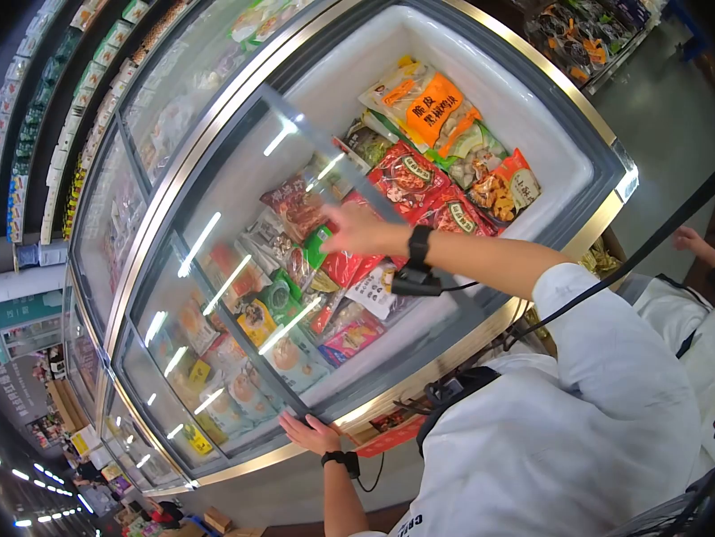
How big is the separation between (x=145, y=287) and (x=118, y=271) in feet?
1.697

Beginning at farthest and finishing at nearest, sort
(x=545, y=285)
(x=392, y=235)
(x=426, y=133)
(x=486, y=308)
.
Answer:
(x=426, y=133) → (x=486, y=308) → (x=392, y=235) → (x=545, y=285)

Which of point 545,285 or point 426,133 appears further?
point 426,133

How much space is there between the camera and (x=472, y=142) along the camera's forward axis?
0.733 m

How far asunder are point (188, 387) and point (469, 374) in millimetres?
1167

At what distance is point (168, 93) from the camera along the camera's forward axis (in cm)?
146.4

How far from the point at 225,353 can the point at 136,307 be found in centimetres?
46.1

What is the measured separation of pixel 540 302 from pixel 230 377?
104.1 centimetres

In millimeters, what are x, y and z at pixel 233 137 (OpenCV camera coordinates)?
(-301, -319, 565)

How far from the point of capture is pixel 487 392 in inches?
13.84

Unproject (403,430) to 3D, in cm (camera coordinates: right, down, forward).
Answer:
(12.6, 43.9, 64.9)

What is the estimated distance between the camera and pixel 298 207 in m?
0.824

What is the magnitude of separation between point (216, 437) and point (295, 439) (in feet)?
2.387

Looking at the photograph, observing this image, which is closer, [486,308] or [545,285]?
[545,285]

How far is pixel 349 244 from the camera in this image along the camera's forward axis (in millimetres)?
377

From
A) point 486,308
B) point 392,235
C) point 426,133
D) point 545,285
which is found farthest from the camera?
point 426,133

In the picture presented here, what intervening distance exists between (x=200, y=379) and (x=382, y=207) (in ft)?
3.851

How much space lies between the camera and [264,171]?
0.782 metres

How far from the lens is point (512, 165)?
2.291ft

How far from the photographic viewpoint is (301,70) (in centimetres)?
52.2

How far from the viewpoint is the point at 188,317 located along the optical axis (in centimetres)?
101.5

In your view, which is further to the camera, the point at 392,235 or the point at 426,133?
the point at 426,133

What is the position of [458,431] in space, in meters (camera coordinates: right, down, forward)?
(0.150, 0.240, 0.335)
